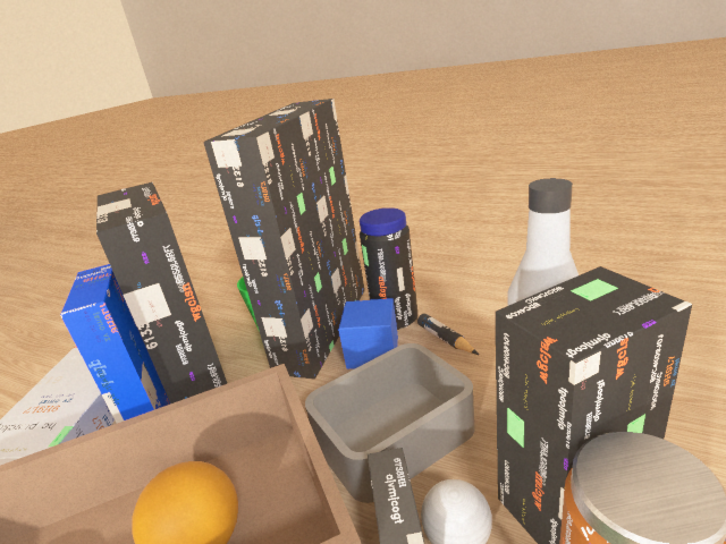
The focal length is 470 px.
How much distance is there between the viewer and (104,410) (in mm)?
518

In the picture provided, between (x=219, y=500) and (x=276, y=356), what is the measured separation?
0.212 m

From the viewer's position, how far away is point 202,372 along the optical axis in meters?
0.512

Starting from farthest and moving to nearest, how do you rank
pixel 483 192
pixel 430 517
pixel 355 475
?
pixel 483 192
pixel 355 475
pixel 430 517

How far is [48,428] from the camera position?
0.473 m

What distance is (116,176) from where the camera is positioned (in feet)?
5.691

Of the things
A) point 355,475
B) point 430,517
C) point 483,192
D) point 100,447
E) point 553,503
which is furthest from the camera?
point 483,192

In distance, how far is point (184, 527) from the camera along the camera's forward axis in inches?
12.93

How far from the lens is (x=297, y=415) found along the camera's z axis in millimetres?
393

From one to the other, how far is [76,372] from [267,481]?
0.292 meters

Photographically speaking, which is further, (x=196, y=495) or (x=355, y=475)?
(x=355, y=475)

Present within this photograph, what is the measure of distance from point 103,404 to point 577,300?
0.492m

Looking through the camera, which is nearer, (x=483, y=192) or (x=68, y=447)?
(x=68, y=447)

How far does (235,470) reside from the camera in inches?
17.38

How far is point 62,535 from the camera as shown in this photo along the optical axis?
0.406m

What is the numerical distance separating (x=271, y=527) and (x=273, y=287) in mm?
224

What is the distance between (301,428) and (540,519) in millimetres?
187

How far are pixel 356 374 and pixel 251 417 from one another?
110 millimetres

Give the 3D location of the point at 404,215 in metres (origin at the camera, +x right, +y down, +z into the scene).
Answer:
(0.049, -0.067, 0.558)

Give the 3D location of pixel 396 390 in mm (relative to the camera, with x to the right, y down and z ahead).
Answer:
(36, 127, 504)

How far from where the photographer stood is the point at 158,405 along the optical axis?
48.3 centimetres

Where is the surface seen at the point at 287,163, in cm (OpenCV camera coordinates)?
(-7.6, -10.9, 47.5)
